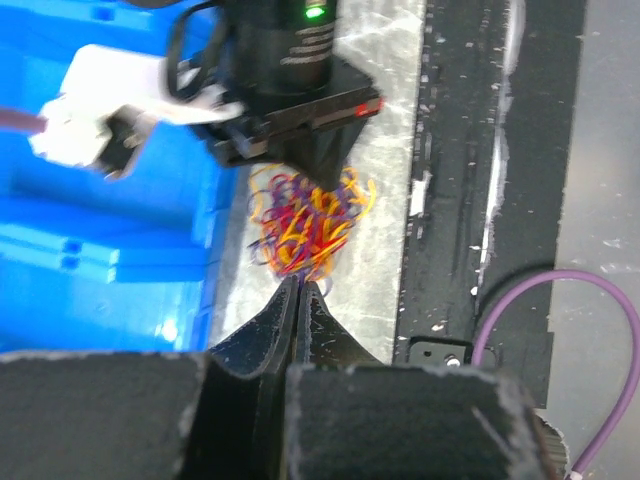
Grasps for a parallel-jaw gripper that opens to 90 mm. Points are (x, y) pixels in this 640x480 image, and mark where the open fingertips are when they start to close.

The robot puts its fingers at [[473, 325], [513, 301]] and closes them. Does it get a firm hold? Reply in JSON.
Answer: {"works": false, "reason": "slips"}

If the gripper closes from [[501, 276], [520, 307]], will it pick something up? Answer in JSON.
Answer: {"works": true}

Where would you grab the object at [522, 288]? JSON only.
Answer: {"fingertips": [[490, 285], [516, 310]]}

